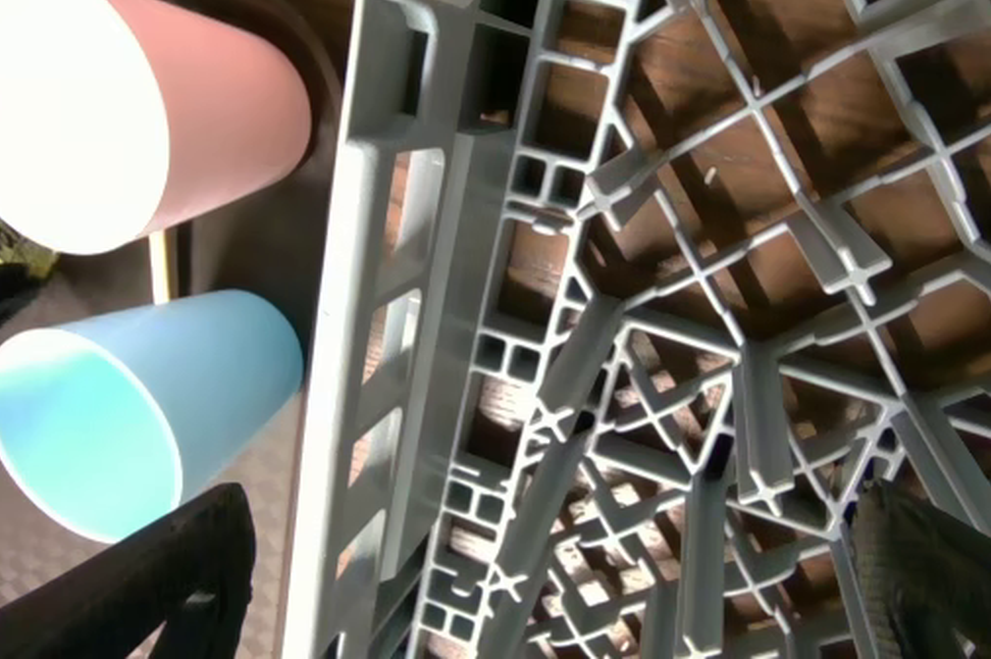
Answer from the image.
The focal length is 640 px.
from the fingertips, is the pale pink cup under 7.8 centimeters away
1. No
2. Yes
1. No
